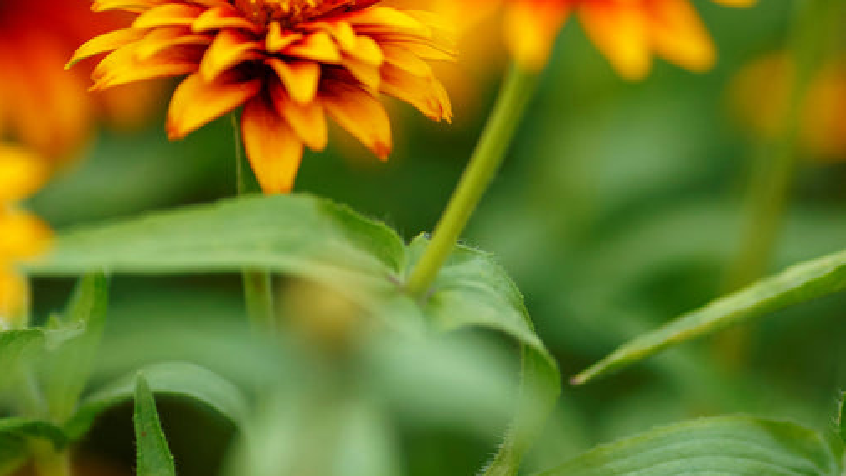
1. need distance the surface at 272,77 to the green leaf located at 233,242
22 mm
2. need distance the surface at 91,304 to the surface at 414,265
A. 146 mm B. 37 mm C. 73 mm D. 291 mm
B.
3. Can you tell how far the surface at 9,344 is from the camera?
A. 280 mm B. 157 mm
A.
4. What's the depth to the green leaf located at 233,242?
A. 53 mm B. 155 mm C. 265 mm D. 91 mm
C.
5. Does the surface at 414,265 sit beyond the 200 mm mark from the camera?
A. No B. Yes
B.
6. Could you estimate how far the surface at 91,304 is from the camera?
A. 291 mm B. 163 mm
A.
